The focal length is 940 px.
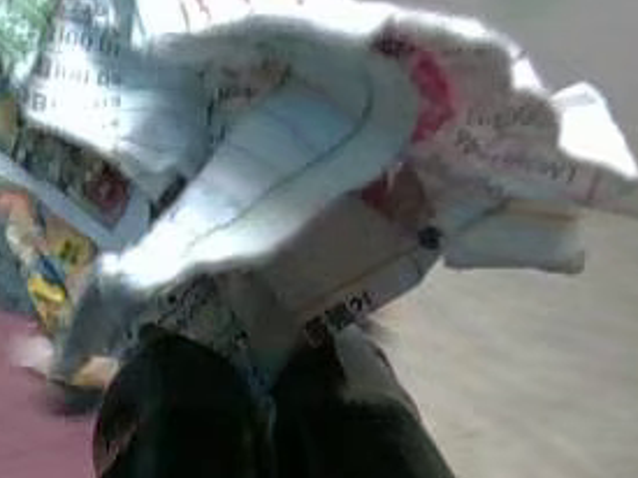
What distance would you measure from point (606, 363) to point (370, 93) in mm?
877

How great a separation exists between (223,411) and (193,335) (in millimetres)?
13

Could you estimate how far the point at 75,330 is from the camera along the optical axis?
0.079 meters

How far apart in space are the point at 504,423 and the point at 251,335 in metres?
0.718

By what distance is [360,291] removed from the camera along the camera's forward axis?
0.084m

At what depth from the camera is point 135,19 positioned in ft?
0.255

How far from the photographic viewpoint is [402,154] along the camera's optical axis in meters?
0.071

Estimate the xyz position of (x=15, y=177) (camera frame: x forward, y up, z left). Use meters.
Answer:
(0.092, 0.006, 0.030)

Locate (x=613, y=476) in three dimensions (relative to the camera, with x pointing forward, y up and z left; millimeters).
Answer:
(745, -182, -221)

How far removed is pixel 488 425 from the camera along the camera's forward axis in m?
0.766

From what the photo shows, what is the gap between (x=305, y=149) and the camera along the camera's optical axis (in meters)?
0.070

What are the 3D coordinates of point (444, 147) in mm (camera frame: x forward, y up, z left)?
(72, 7, -9)

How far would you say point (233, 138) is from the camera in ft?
0.236

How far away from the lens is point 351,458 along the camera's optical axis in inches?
2.73

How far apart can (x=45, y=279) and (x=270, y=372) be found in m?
0.025

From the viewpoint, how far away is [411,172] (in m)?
0.076
